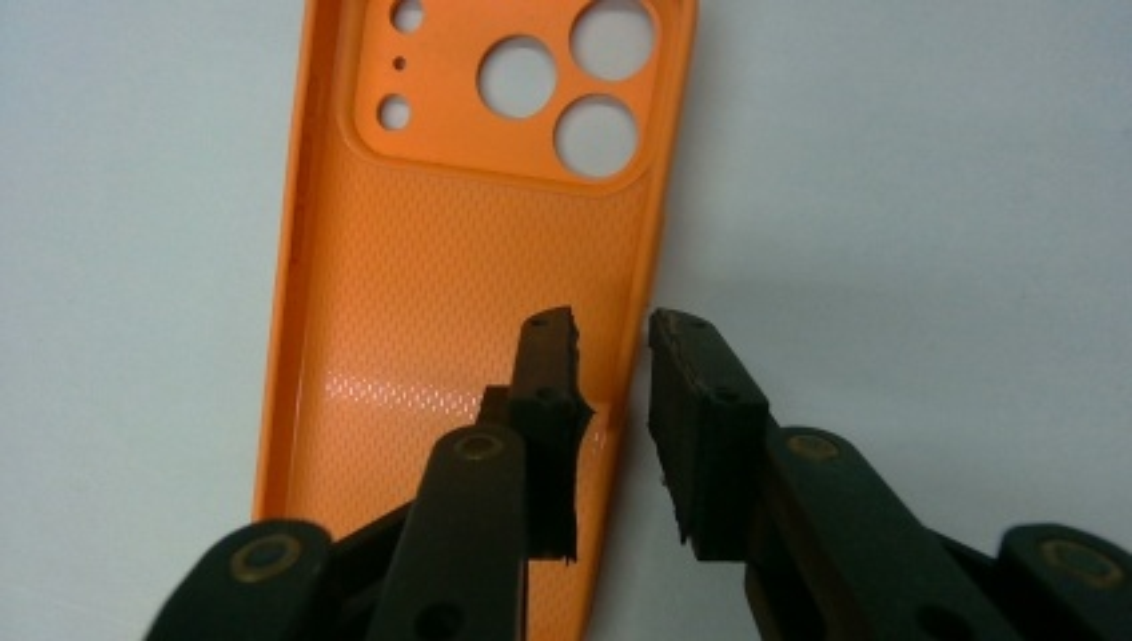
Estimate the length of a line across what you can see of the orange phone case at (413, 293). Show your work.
Physical span ≈ 7.6 cm
Opposite edges: (277, 277), (638, 322)
Span in pixels = sqrt((638 - 277)^2 + (322 - 277)^2) = 364 px
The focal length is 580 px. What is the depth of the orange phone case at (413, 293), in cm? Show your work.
Distance = focal length * physical span / span in pixels = 580 * 7.6 / 364 = 12.1 cm
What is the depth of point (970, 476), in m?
0.110
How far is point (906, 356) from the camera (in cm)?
11.0
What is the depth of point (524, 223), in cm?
11.9
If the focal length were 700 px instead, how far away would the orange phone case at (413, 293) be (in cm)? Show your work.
Distance = focal length * physical span / span in pixels = 700 * 7.6 / 364 = 14.6 cm
